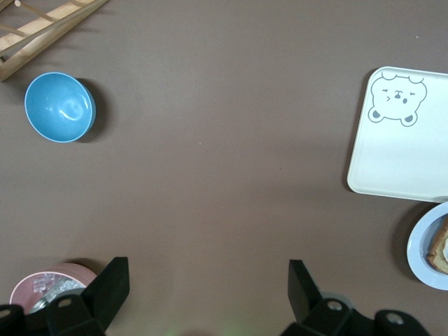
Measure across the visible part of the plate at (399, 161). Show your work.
Real size ≈ 26.7 cm
Opposite edges: (396, 196), (412, 70)
Size in the image = √((412 - 396)² + (196 - 70)²) = 127 px
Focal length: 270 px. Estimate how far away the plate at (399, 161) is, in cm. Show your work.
Distance from the camera = focal length × real size / size in the image = 270 × 26.7 / 127 = 56.8 cm
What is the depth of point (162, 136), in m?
0.586
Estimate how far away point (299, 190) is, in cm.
60.4
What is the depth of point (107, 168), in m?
0.603
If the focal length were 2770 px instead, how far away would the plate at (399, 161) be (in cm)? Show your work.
Distance from the camera = focal length × real size / size in the image = 2770 × 26.7 / 127 = 582.4 cm
